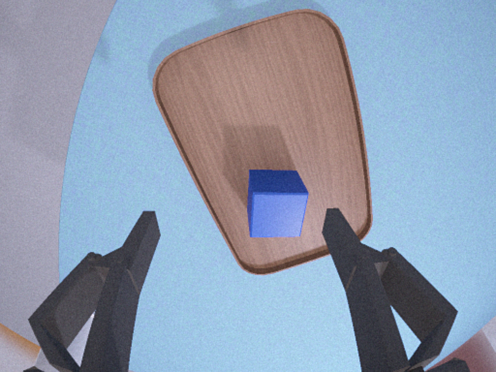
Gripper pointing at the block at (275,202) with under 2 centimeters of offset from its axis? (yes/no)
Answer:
no
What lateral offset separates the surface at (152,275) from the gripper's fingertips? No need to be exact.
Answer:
I need to move sideways to line up with the surface at (152,275), and the move is 11 centimeters left.
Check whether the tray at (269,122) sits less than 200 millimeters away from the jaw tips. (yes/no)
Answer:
yes
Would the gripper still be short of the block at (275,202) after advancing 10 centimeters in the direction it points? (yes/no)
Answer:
no
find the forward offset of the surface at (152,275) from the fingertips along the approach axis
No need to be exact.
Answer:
Along the tool axis, the surface at (152,275) sits beyond the tool tip by 9 centimeters.
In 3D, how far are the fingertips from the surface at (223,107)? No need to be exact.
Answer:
From the end effector fingertips to the surface at (223,107) it is 11 centimeters.
